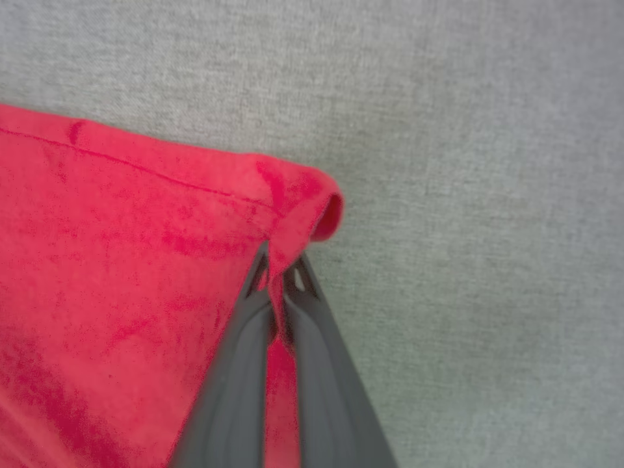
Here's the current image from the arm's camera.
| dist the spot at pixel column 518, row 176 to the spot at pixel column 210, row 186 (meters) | 0.12 |
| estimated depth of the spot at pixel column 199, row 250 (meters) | 0.12 |
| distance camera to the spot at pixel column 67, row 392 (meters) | 0.12 |
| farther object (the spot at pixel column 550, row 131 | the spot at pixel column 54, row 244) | spot at pixel column 550, row 131 |
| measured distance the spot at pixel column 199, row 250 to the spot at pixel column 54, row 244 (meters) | 0.06 |
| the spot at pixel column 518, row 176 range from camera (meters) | 0.13 |
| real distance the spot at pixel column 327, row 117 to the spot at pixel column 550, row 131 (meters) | 0.09 |
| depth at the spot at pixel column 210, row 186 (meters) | 0.11 |
